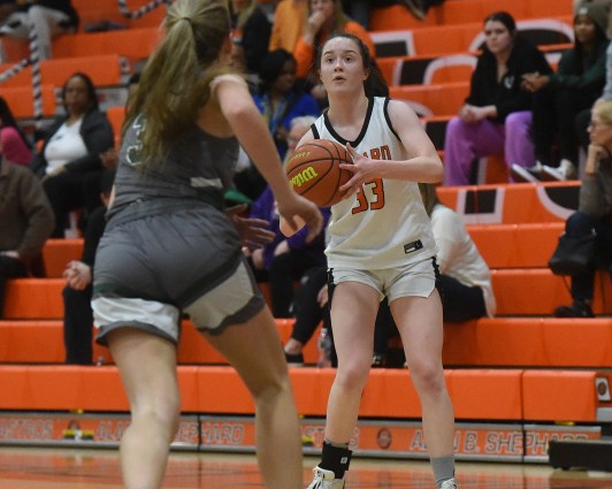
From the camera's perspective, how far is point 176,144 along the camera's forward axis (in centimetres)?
658

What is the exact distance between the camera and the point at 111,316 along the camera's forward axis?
21.1 ft

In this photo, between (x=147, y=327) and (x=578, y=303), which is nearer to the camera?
(x=147, y=327)

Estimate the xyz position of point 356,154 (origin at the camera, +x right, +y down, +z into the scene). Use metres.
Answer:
(0.16, -0.29, 8.79)

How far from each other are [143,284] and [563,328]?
743 cm

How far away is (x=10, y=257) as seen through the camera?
17284 mm

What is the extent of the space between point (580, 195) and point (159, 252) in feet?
27.5

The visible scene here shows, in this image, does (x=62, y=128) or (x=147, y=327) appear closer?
(x=147, y=327)

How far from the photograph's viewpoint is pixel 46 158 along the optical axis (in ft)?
62.7

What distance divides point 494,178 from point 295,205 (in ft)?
36.8

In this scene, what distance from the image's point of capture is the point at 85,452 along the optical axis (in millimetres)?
14581

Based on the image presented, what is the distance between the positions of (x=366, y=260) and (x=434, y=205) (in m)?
4.15

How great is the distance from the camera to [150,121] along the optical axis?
6568 mm

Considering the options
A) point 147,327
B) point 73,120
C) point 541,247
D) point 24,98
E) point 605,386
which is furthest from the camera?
point 24,98

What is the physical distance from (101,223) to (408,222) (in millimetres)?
7081

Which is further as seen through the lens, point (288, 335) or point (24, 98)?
point (24, 98)

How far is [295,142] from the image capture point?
15104mm

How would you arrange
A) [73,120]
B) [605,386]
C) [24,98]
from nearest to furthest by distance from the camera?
[605,386]
[73,120]
[24,98]

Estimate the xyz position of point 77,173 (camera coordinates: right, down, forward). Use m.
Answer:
(-1.57, -0.49, 18.35)

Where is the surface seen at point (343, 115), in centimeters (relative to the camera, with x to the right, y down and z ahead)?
(13, -46, 961)

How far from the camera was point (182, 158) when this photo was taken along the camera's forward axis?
6.59m

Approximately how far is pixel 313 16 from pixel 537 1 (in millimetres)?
2924

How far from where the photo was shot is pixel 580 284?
562 inches
